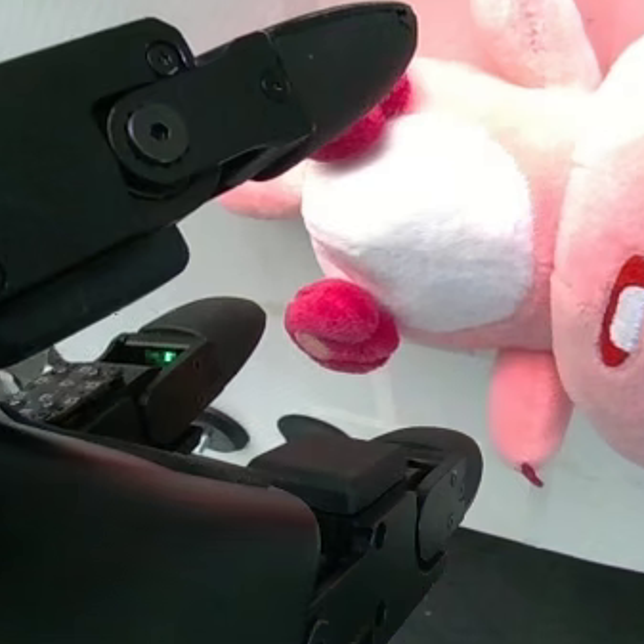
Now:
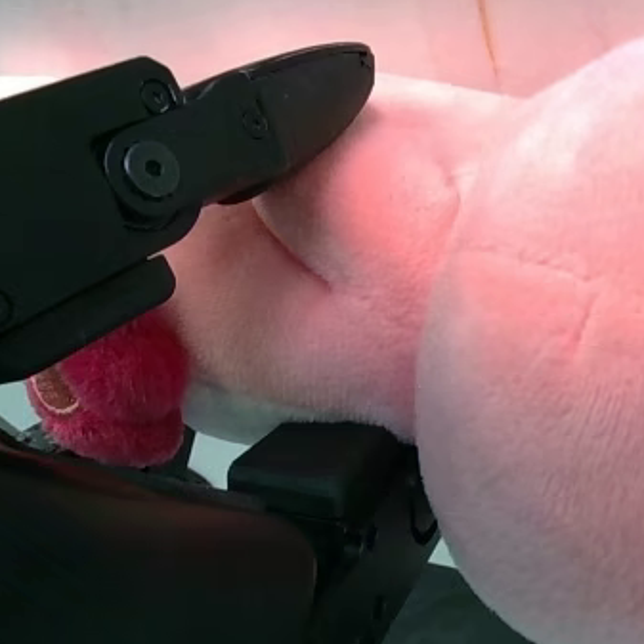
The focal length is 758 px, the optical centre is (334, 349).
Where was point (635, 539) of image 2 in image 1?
out of view
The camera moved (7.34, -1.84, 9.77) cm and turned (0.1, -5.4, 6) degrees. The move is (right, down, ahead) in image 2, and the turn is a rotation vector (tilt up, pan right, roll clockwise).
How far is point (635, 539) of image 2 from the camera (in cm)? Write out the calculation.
Same point in image 1: out of view, so can't triangulate
Depth ~ 7.9 cm
